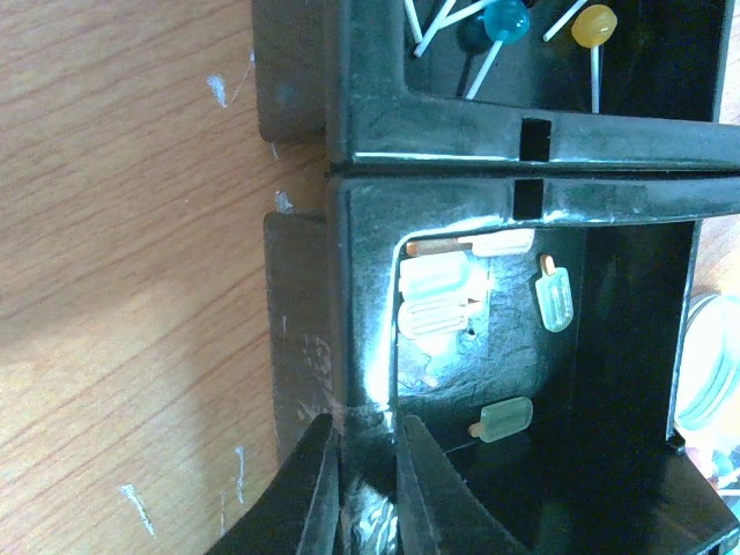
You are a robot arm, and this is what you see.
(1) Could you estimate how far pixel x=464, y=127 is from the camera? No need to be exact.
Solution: Approx. 0.07m.
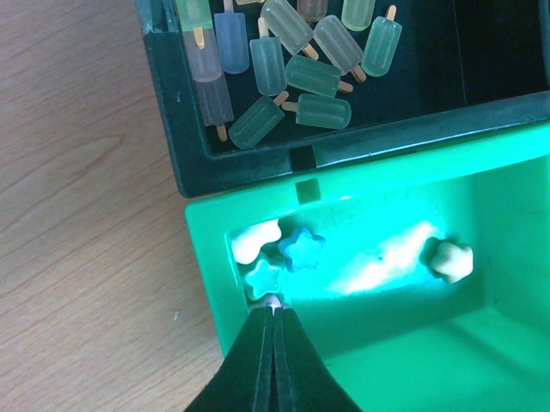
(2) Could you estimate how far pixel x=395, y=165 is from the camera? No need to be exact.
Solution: Approx. 0.10m.
